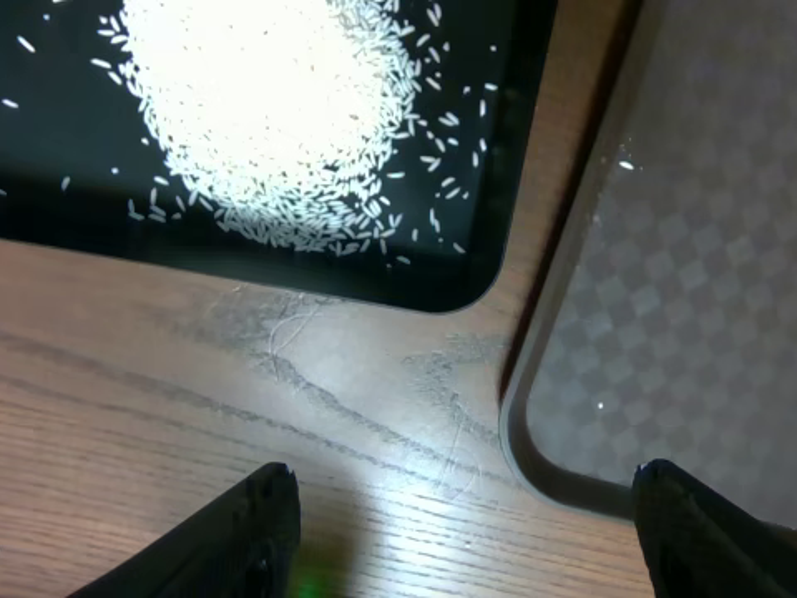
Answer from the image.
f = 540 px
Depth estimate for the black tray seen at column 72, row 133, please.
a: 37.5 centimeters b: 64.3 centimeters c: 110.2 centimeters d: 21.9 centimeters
d
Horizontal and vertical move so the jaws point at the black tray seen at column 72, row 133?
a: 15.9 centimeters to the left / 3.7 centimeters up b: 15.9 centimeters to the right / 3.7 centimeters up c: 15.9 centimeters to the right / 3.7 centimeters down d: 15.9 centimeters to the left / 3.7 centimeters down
a
